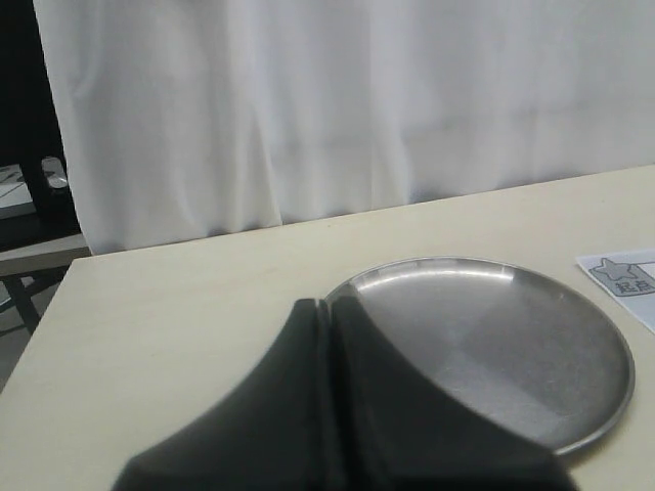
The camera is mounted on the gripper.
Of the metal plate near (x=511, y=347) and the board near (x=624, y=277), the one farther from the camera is the board.
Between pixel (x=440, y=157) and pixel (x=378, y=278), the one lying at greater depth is pixel (x=440, y=157).
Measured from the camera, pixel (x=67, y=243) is 72.0 cm away.
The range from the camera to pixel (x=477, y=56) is 65.1 cm.
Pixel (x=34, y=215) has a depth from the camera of 81.0 cm.
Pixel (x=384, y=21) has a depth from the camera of 60.8 cm.
